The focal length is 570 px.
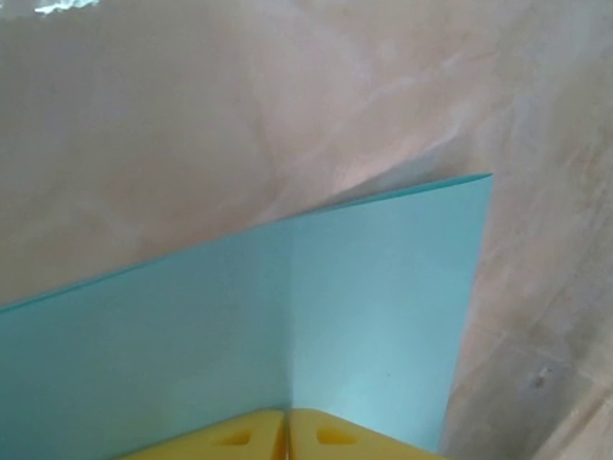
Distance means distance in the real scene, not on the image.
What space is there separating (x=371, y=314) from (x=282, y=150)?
0.121 ft

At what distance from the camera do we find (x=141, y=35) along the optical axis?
57mm

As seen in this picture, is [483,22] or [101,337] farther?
[483,22]

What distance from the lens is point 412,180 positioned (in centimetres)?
9.5

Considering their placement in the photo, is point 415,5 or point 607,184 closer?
point 415,5

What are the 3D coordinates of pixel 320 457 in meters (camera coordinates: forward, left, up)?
(0.072, -0.002, -0.029)

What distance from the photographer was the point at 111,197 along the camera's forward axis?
0.060 meters

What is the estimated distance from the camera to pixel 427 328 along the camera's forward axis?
112 mm

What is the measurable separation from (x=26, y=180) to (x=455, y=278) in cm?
8.3

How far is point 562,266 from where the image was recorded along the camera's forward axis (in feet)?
0.493

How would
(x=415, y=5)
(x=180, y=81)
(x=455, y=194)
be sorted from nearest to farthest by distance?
(x=180, y=81) → (x=415, y=5) → (x=455, y=194)

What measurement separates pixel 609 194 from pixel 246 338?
0.395ft

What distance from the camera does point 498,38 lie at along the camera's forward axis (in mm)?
99

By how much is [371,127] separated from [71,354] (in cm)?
5.1

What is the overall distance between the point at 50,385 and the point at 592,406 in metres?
0.209

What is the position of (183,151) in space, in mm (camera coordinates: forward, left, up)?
(65, 14, 9)

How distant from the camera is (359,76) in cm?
7.9

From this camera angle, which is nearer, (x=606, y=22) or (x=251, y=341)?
(x=251, y=341)

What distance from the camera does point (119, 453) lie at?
72 mm

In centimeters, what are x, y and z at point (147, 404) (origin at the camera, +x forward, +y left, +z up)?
(7.2, 2.1, -2.3)

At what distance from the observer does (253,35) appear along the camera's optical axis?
0.216ft

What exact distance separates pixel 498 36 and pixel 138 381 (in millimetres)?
80

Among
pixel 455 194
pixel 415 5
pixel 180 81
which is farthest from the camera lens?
pixel 455 194
